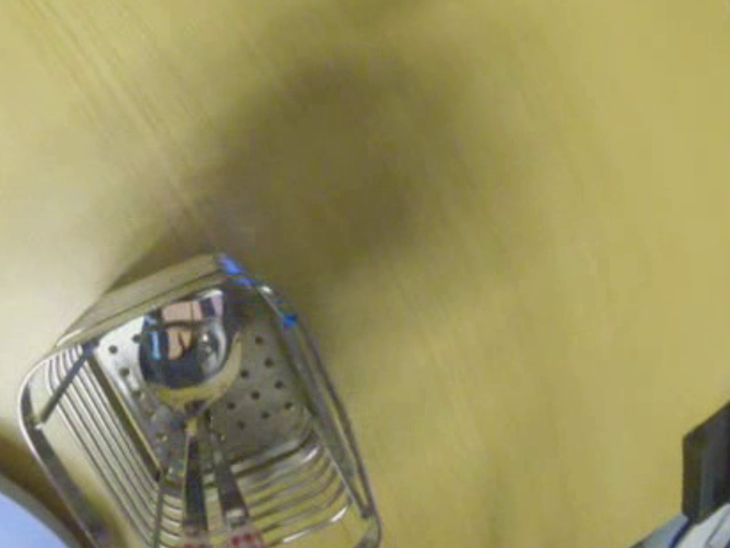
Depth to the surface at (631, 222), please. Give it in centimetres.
30.2 centimetres
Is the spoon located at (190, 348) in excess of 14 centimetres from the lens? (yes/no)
yes
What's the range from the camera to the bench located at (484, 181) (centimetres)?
26.9 centimetres
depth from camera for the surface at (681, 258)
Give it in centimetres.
31.7 centimetres
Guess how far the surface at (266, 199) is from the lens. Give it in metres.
0.238 metres
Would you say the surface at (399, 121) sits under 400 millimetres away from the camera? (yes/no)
yes
